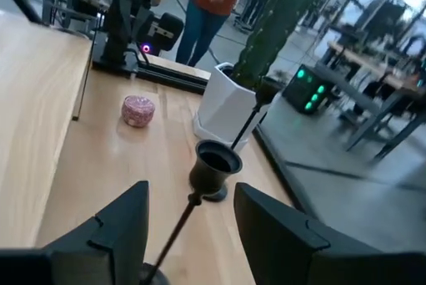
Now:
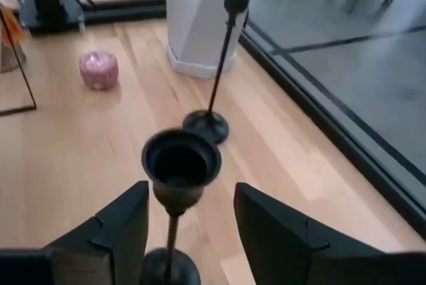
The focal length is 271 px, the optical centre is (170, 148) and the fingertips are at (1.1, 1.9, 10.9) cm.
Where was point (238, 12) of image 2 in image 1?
[264, 104]
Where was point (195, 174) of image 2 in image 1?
[223, 169]
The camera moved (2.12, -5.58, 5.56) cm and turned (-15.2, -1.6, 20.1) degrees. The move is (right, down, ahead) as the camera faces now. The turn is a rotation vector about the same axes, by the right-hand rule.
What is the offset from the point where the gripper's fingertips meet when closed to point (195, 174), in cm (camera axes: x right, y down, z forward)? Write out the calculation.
In image 1: (223, 169)
Lens distortion: small
Without the rotation = (223, 169) rotated by (15.2, 1.6, -20.1) degrees = (223, 76)
Shift in y = 76 - 174 = -98 px
Pixels from centre = 76 - 148 = -72 px
Depth = (focal length * move down - pixels from centre * move ahead) / shift = (271 * (-5.58) - (-72) * 5.56) / (-98) = (-1512.18 - (-400.32)) / (-98) = -1111.86 / (-98) = 11.3 cm
Right of the camera = (x - centre x) * depth / focal length = (195 - 170) * 11.3 / 271 = 1.0 cm
Down from the camera = (y - centre y) * depth / focal length = (174 - 148) * 11.3 / 271 = 1.1 cm
From the fingertips = (right, down, depth) - fingertips = (1.0, 1.1, 11.3) - (1.1, 1.9, 10.9) = (-0.1, -0.8, 0.4) cm
Would closing now pinch that exact spot? maybe
